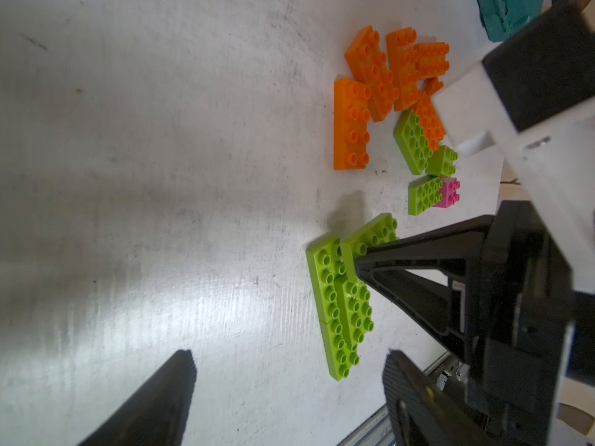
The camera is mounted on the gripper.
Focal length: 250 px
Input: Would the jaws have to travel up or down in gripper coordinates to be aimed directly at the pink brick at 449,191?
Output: down
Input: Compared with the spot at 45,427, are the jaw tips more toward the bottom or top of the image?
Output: top
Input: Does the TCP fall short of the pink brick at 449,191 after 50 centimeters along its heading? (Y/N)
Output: N
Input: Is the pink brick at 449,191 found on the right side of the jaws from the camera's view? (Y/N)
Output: Y
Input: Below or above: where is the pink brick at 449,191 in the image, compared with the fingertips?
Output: above
